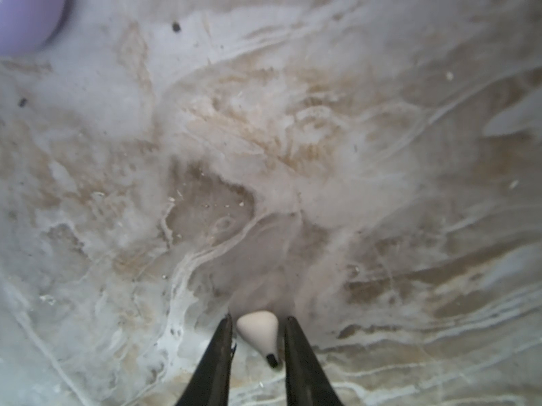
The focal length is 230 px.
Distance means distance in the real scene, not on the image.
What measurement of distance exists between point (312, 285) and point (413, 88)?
72 millimetres

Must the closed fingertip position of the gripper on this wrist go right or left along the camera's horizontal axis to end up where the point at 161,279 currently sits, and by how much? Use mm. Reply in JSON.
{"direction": "left", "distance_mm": 40}

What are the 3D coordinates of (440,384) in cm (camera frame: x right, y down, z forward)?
(7.1, 7.2, 10.2)

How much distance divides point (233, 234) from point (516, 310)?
109 mm

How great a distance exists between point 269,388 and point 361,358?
0.145 feet

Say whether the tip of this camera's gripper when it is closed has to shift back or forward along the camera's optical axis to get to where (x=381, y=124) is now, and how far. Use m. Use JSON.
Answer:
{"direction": "back", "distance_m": 0.019}

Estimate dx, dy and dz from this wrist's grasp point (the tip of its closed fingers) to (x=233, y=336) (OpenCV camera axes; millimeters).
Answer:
(-10, 5, 5)

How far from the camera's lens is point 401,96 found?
73 millimetres

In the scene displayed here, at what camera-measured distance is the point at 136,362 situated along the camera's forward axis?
106mm

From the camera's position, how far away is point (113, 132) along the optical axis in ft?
0.257

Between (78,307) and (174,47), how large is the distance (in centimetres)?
11.1

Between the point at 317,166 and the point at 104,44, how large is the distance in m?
0.080

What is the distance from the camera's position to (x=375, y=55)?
0.070 metres

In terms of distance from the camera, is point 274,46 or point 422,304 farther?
point 422,304

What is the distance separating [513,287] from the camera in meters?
0.089

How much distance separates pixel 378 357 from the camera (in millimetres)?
99

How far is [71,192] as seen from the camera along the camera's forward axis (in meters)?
0.085

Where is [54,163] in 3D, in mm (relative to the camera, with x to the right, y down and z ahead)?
(-83, -14, 82)

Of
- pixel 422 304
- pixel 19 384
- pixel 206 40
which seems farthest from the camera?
pixel 19 384

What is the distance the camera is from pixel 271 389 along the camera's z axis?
107 millimetres

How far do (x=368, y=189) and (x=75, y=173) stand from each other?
0.357 feet

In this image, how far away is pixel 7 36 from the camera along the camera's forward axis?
2.38 inches

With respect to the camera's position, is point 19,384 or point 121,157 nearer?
point 121,157

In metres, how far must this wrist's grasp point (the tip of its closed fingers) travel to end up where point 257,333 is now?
0.002

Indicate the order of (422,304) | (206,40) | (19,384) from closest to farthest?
1. (206,40)
2. (422,304)
3. (19,384)

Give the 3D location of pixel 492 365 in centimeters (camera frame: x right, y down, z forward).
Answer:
(8.9, 6.2, 9.8)
